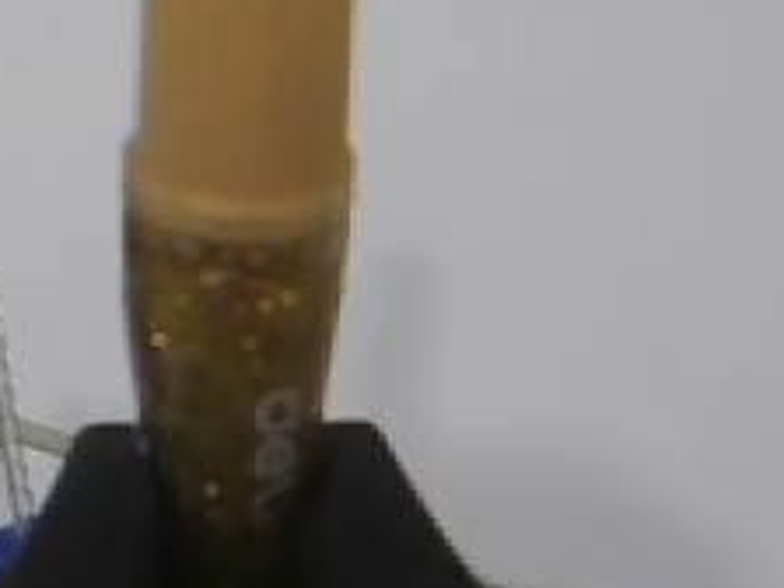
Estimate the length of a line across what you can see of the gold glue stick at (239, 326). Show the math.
Actual size ≈ 1.2 cm
Endpoints: (132, 323), (335, 330)
Size in pixels = √((335 - 132)² + (330 - 323)²) = 203 px
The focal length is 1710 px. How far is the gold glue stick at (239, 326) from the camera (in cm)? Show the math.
Distance = focal length × actual size / size in pixels = 1710 × 1.2 / 203 = 10.1 cm
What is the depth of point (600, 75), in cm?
38.1
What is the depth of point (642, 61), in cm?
38.3
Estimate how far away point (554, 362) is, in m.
0.324
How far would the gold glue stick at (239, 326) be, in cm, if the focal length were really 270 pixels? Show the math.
Distance = focal length × actual size / size in pixels = 270 × 1.2 / 203 = 1.6 cm
